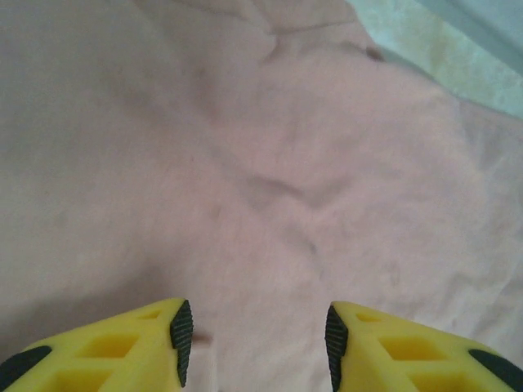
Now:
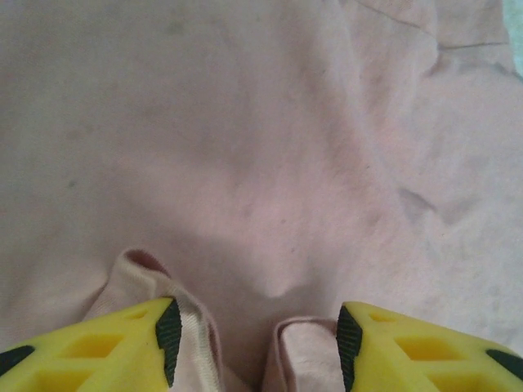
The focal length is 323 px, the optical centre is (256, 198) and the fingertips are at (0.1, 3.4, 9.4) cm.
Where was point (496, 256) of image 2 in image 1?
[387, 231]
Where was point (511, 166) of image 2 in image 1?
[389, 141]
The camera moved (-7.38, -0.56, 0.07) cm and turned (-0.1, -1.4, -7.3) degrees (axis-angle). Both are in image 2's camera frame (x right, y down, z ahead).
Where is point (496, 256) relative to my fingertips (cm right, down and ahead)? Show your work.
Same point in image 1: (387, 231)
Lens distortion: small
Without the rotation = (387, 231) rotated by (0.1, 1.4, 7.3) degrees = (391, 248)
Parallax in x = 391 - 496 = -105 px
Pixels from centre = 391 - 256 = 135 px
Depth = (focal length × move right - pixels from centre × move ahead) / parallax = (323 × (-7.38) - 135 × 0.07) / (-105) = (-2383.74 - 9.45) / (-105) = -2393.19 / (-105) = 22.8 cm
Right of the camera ≈ 17.2 cm
Down from the camera ≈ 4.2 cm
From the fingertips = (right, down, depth) - fingertips = (17.2, 4.2, 22.8) - (0.1, 3.4, 9.4) = (17.1, 0.8, 13.4) cm
Between the fingers? no
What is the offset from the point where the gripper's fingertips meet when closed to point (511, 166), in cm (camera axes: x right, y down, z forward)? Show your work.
Same point in image 1: (389, 141)
Lens distortion: small
Without the rotation = (389, 141) rotated by (0.1, 1.4, 7.3) degrees = (405, 158)
Parallax in x = 405 - 511 = -106 px
Pixels from centre = 405 - 256 = 149 px
Depth = (focal length × move right - pixels from centre × move ahead) / parallax = (323 × (-7.38) - 149 × 0.07) / (-106) = (-2383.74 - 10.43) / (-106) = -2394.17 / (-106) = 22.6 cm
Right of the camera ≈ 18.2 cm
Down from the camera ≈ -2.3 cm
From the fingertips = (right, down, depth) - fingertips = (18.2, -2.3, 22.6) - (0.1, 3.4, 9.4) = (18.1, -5.7, 13.2) cm
Between the fingers? no
